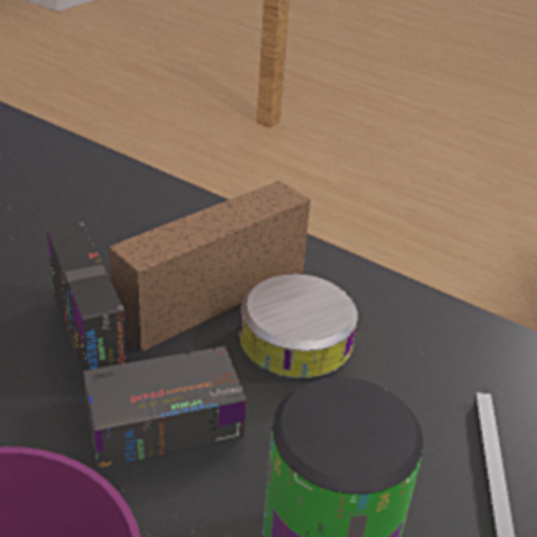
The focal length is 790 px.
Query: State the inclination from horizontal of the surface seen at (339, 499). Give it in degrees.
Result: 89
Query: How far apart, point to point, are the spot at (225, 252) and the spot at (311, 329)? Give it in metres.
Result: 0.089
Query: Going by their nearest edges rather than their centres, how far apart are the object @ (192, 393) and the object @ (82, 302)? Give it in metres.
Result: 0.012
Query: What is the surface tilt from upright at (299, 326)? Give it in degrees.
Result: 90
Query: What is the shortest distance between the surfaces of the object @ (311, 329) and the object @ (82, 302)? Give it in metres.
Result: 0.087
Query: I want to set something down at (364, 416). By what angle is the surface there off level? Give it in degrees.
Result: 0
